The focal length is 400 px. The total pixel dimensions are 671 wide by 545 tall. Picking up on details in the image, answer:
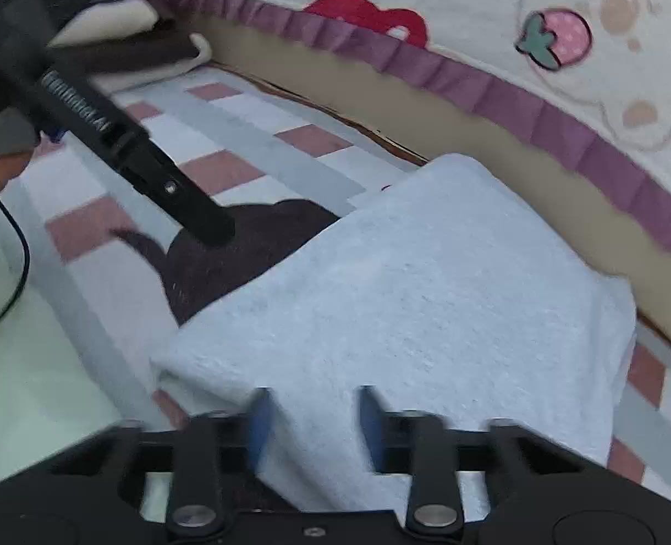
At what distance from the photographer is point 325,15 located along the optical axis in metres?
0.436

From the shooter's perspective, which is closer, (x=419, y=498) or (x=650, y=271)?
(x=419, y=498)

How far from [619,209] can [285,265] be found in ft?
1.058

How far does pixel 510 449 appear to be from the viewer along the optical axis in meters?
0.075

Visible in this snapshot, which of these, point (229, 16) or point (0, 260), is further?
point (229, 16)

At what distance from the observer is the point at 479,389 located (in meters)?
0.220

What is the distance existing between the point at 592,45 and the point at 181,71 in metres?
0.578

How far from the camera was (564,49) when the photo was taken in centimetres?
29.2

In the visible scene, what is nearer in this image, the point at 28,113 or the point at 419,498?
the point at 419,498

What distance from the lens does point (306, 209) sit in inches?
13.22

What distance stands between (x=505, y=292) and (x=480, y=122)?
202mm

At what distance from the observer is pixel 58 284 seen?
0.237 meters

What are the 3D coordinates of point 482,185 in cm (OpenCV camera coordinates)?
(14.4, -8.7, 37.0)

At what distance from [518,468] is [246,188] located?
327 mm

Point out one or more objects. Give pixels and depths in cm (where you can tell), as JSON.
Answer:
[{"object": "purple frill", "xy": [485, 83], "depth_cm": 36.0}, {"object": "black cable", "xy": [25, 265]}, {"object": "cream quilt", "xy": [595, 34], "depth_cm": 26.4}, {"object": "towel", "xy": [430, 298]}]

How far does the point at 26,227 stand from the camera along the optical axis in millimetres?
273

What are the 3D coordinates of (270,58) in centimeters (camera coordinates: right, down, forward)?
(-9.2, -32.2, 53.6)

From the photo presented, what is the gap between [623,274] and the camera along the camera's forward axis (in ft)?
1.114
